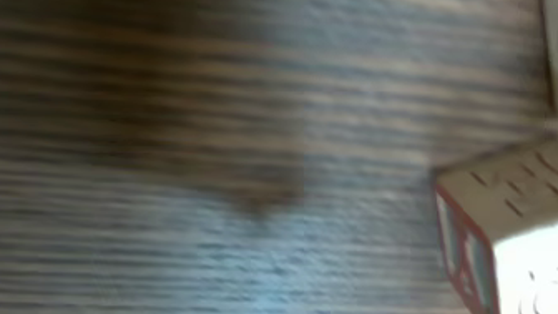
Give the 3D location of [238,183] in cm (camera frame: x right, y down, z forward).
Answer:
(-0.8, 0.6, 11.2)

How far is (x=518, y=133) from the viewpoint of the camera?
0.378 feet

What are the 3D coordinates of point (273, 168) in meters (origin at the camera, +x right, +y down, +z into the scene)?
(-0.001, 0.002, 0.112)

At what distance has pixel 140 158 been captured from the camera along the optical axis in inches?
4.24

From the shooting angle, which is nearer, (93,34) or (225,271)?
(93,34)

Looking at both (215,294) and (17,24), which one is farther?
(215,294)

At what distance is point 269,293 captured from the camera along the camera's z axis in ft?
0.41

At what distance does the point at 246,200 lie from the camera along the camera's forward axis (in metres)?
0.11

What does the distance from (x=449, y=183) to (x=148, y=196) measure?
0.203 ft

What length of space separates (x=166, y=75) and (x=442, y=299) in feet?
0.28

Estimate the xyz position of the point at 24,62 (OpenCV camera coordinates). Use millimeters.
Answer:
(-45, -17, 99)

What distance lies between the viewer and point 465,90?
0.11 metres

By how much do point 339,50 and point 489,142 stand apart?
0.130 ft

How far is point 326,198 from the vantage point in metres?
0.12

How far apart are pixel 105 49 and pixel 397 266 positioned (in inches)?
3.10

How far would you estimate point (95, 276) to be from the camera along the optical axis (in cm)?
11.7

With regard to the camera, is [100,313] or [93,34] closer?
[93,34]

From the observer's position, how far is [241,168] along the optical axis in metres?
0.11

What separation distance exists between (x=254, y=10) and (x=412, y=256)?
6.6cm

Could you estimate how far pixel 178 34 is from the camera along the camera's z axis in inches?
3.92

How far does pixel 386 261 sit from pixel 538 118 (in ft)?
0.15
